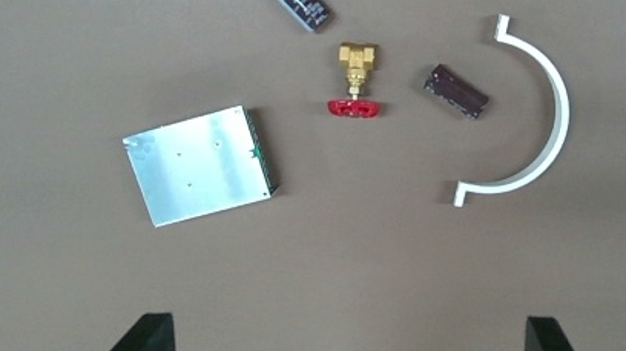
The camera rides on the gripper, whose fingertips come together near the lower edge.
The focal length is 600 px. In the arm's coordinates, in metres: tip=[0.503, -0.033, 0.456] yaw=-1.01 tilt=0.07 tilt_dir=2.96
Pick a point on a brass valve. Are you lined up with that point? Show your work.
Brass valve: at (356, 82)
Spot straight below the gripper: (397, 123)
Offset right in the image: about -0.039 m
Offset up in the image: about 0.046 m
Image right, in the arm's axes = (cos(yaw), sin(yaw)) = (cos(-1.01), sin(-1.01)) = (0.532, -0.847)
Image up, in the arm's axes = (-sin(yaw), cos(yaw)) = (0.847, 0.532)
Move = offset right * image right + offset up * image up = -0.039 * (0.532, -0.847) + 0.046 * (0.847, 0.532) = (0.018, 0.058) m
Goal = tip + move = (0.503, -0.033) + (0.018, 0.058) = (0.521, 0.025) m
Length of the move = sqrt(0.018^2 + 0.058^2) = 0.061 m
Lined up (within 0.02 m)? 0.061 >= 0.02, so no
